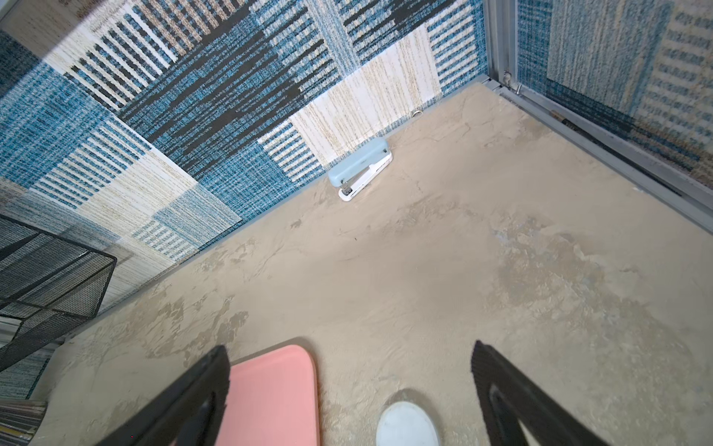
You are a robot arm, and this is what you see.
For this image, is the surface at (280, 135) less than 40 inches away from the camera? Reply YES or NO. YES.
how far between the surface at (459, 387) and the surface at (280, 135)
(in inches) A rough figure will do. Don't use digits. Seventeen inches.
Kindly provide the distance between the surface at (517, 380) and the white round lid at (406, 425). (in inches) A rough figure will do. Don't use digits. Seven inches.
